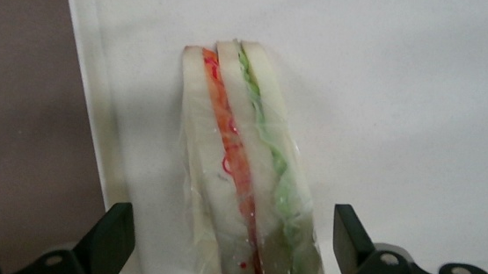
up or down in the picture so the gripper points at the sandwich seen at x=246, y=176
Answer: up
